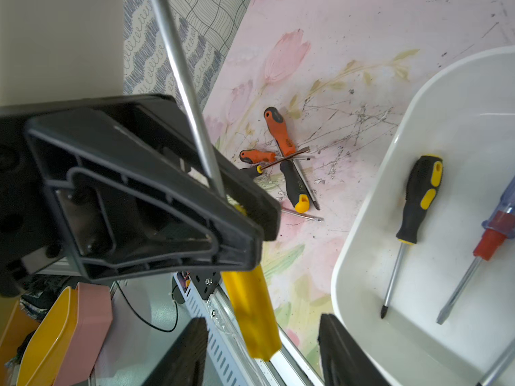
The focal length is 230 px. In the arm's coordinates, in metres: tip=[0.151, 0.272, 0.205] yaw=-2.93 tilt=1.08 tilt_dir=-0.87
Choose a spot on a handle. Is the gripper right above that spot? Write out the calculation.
Handle: at (251, 309)
Going straight down, the gripper lands at: (261, 327)
Error right in the picture ≈ 0.000 m
Error up in the picture ≈ 0.006 m
Picture right, in the arm's axes = (cos(yaw), sin(yaw)) = (cos(-2.93), sin(-2.93)) = (-0.978, -0.210)
Picture up, in the arm's axes = (-sin(yaw), cos(yaw)) = (0.210, -0.978)
Move = error right × picture right + error up × picture up = 0.000 × (-0.978, -0.210) + 0.006 × (0.210, -0.978) = (0.001, -0.006) m
New position = tip + move = (0.151, 0.272) + (0.001, -0.006) = (0.152, 0.266) m
Distance to move = √(0.001² + (-0.006)²) = 0.006 m
Lined up (within 0.02 m)? 0.006 < 0.02, so yes
